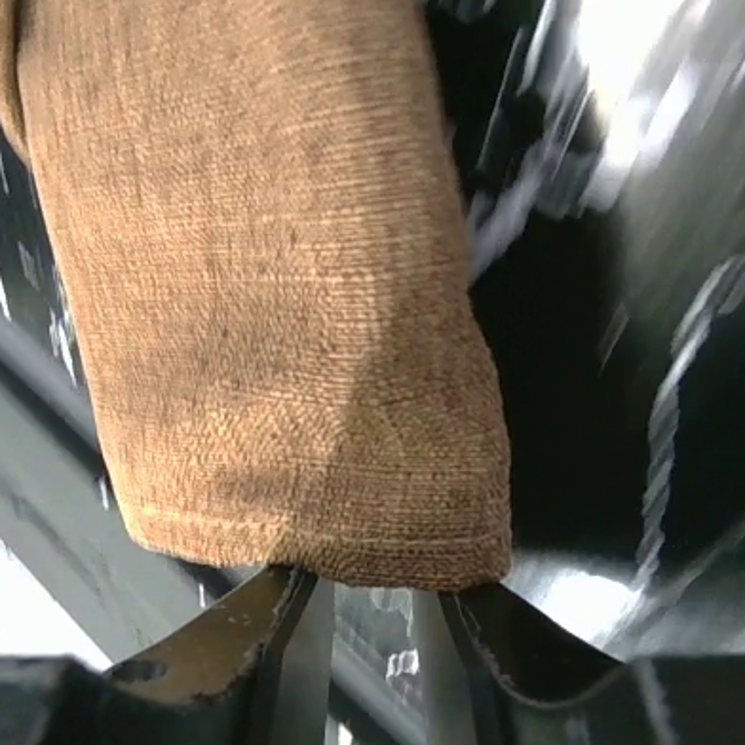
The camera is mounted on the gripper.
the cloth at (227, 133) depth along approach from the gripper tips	0.8 inches
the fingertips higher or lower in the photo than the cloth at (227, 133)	lower
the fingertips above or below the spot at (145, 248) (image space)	below
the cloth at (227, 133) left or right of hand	left
